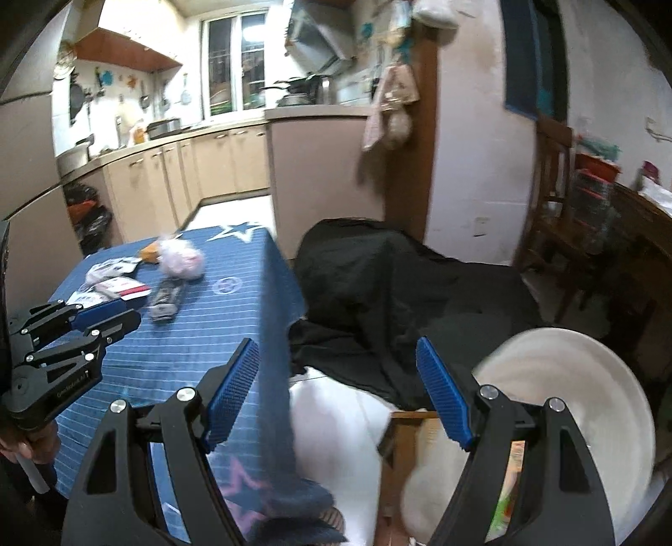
I need to know: is pixel (179, 284) over 60 cm from the camera?
no
Which has the larger depth value, pixel (240, 337) or pixel (485, 88)?
pixel (485, 88)
Of pixel (371, 342) and pixel (516, 209), which sits deeper in the scene?
pixel (516, 209)
How much distance separates the camera from pixel (276, 365)?
around 29.6 cm
What's the distance between pixel (240, 337) and pixel (297, 132)?
around 90.3 cm
